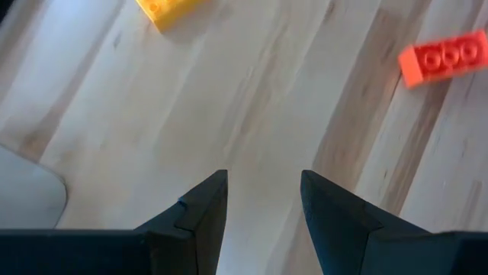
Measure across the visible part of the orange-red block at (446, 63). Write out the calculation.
True span ≈ 3.2 cm
Opposite edges: (441, 40), (449, 77)
Span in the image = √((449 - 441)² + (77 - 40)²) = 38 px
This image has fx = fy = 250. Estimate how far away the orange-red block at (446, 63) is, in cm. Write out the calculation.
Depth = focal length · true span / span in the image = 250 · 3.2 / 38 = 21.1 cm
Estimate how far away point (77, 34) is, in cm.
23.4
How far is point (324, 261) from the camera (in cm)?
8.4
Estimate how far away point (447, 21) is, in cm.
23.4
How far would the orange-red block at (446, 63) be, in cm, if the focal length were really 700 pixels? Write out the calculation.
Depth = focal length · true span / span in the image = 700 · 3.2 / 38 = 58.9 cm
